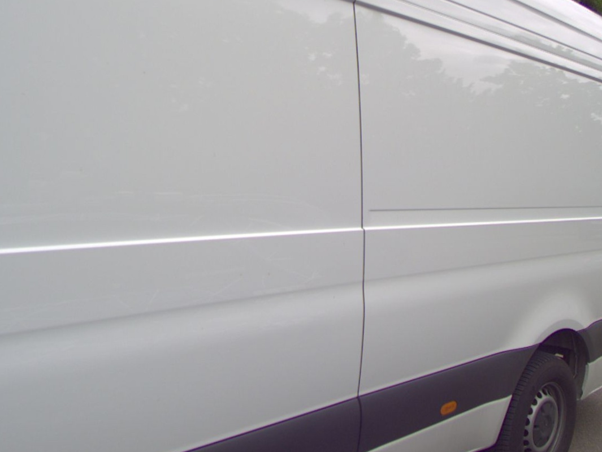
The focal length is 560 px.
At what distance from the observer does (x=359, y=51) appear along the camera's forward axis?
1676mm

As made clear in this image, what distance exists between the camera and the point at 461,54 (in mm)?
2345

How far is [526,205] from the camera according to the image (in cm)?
264

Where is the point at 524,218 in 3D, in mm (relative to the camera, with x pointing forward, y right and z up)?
(2579, 1050, 37)

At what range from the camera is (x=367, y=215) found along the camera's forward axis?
2009 mm

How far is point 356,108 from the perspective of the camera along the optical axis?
1.68 m

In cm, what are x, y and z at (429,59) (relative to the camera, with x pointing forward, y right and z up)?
(205, 49, 60)

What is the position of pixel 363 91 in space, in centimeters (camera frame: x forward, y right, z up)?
(172, 20, 40)

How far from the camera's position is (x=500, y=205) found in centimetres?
252

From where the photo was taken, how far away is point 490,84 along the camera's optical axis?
2469 mm

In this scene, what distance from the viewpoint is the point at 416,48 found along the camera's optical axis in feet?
6.71

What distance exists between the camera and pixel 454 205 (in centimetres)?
220
